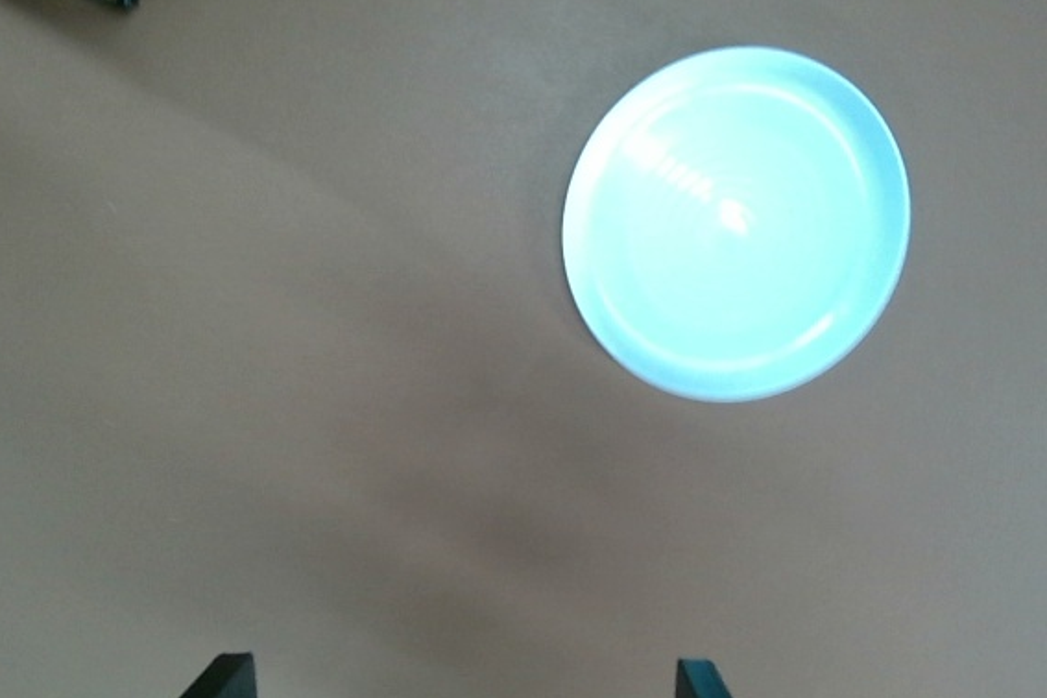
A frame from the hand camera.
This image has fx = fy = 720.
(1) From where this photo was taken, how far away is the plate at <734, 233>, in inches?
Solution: Its depth is about 15.9 inches.
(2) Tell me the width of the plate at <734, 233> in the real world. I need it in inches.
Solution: 7.4 inches wide.
